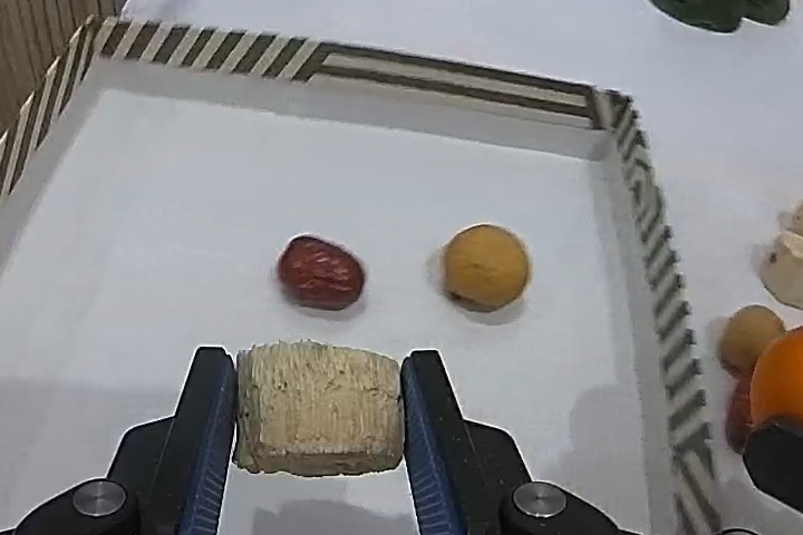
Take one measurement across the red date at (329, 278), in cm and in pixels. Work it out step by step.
Physical size ≈ 2.8 cm
Edge pixels: (279, 258), (361, 291)
Apparent size = √((361 − 279)² + (291 − 258)²) = 88 px
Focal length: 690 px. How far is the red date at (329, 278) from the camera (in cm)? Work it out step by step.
Distance from the camera = focal length × physical size / apparent size = 690 × 2.8 / 88 = 22.0 cm
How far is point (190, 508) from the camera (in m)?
0.079
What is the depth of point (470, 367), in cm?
20.7
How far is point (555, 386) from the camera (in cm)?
20.3
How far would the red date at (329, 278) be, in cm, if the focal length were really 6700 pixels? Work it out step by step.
Distance from the camera = focal length × physical size / apparent size = 6700 × 2.8 / 88 = 213.2 cm
